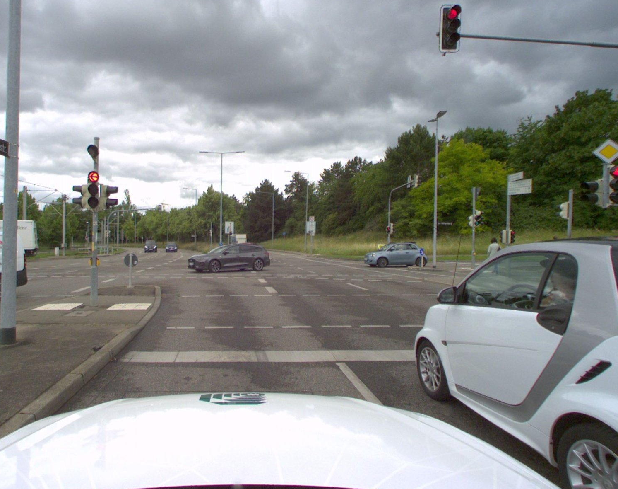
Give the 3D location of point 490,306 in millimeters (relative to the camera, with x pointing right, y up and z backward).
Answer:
(1307, -462, -3374)

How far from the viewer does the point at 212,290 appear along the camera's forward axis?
12101 mm

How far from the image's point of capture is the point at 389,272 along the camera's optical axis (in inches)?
809

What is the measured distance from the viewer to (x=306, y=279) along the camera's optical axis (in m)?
16.6

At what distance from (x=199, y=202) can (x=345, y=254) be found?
122 feet

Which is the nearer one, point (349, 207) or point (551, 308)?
point (551, 308)

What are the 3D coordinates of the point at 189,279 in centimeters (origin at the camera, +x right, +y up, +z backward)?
(-483, -140, -1549)

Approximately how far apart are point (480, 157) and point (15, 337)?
54225mm

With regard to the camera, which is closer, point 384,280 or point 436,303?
point 436,303

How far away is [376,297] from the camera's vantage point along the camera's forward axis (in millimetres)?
11351

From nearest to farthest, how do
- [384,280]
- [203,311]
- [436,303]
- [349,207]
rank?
1. [436,303]
2. [203,311]
3. [384,280]
4. [349,207]

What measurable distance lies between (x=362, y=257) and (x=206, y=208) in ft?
110

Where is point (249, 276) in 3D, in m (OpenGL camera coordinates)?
(-2.71, -1.40, -17.44)

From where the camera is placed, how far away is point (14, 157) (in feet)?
15.8

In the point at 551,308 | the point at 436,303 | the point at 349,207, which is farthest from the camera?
the point at 349,207

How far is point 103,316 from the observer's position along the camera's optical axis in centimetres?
742

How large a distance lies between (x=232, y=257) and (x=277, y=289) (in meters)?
8.19

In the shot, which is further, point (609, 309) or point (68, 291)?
point (68, 291)

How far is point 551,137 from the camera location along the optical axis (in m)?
57.1

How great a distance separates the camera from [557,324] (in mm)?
2735

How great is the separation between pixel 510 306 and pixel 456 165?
54038 millimetres

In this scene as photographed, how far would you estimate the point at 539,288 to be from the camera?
2.95m

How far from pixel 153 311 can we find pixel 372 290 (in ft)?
23.0
